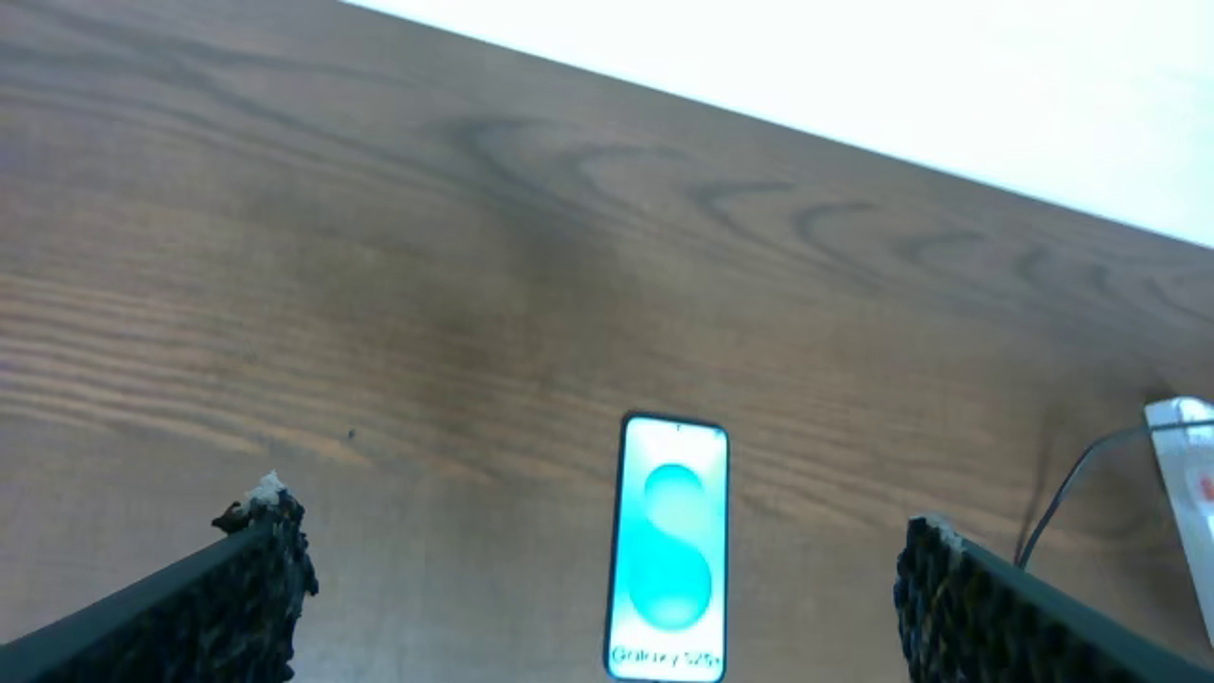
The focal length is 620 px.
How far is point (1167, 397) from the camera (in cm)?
57.9
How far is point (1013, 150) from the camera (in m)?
0.577
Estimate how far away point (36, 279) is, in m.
0.352
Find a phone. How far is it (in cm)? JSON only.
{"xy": [664, 644], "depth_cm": 37.3}
